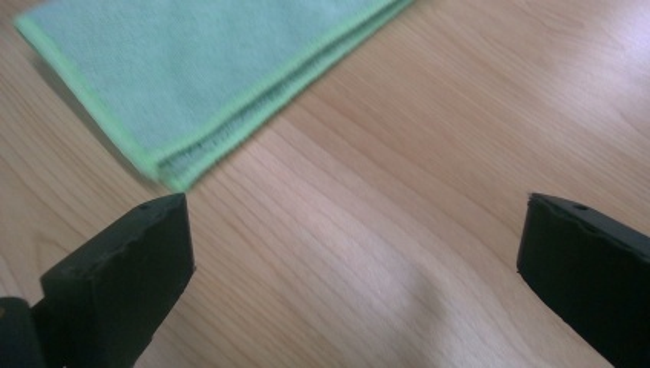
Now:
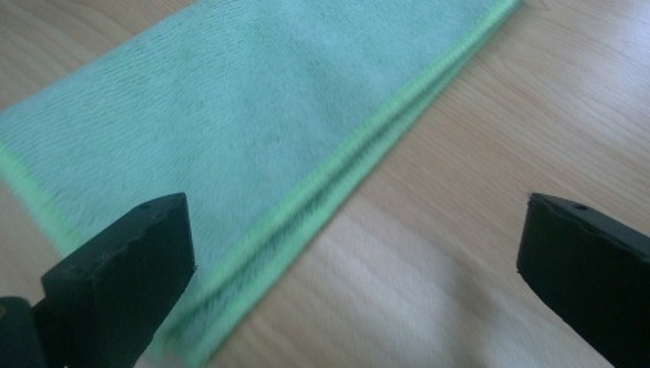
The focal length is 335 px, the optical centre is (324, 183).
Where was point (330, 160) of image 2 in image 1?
[288, 62]
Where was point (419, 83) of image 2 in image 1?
[364, 16]
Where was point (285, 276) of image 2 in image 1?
[248, 139]
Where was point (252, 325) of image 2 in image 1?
[221, 167]
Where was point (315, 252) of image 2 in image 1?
[271, 125]
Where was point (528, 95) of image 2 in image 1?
[447, 34]
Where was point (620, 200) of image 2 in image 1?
[498, 107]
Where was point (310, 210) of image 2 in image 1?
[270, 96]
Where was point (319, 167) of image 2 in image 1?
[280, 67]
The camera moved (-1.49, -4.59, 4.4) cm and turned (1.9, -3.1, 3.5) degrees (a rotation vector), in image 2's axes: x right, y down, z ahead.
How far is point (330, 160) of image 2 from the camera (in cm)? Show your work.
Same point in image 1: (288, 62)
Lens distortion: small
Corrected for the turn = (288, 62) rotated by (-1.9, 3.1, -3.5) degrees = (300, 77)
Parallax in y = 77 - 160 = -83 px
Pixels from centre = 77 - 183 = -106 px
Depth = (focal length × move down - pixels from centre × move ahead) / parallax = (335 × (-4.59) - (-106) × 4.4) / (-83) = (-1537.65 - (-466.4)) / (-83) = -1071.25 / (-83) = 12.9 cm
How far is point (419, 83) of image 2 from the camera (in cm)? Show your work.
Same point in image 1: (364, 16)
Lens distortion: small
Corrected for the turn = (364, 16) rotated by (-1.9, 3.1, -3.5) degrees = (372, 26)
Parallax in y = 26 - 83 = -57 px
Pixels from centre = 26 - 183 = -157 px
Depth = (focal length × move down - pixels from centre × move ahead) / parallax = (335 × (-4.59) - (-157) × 4.4) / (-57) = (-1537.65 - (-690.8)) / (-57) = -846.85 / (-57) = 14.9 cm
